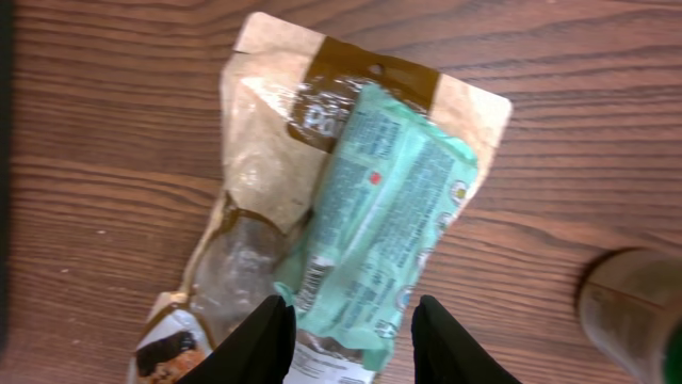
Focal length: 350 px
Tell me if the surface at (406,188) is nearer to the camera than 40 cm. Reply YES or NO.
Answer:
YES
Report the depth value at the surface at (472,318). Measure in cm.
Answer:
The distance between the lens and the surface at (472,318) is 21.2 cm.
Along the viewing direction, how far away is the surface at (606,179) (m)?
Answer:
From the lens, the surface at (606,179) is about 0.196 m away.
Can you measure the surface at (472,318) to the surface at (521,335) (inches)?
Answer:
The 3D distance between the surface at (472,318) and the surface at (521,335) comes to 1.3 in.
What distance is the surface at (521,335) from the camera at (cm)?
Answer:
The depth of the surface at (521,335) is 21.1 cm.
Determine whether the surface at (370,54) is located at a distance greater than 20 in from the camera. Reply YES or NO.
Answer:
NO
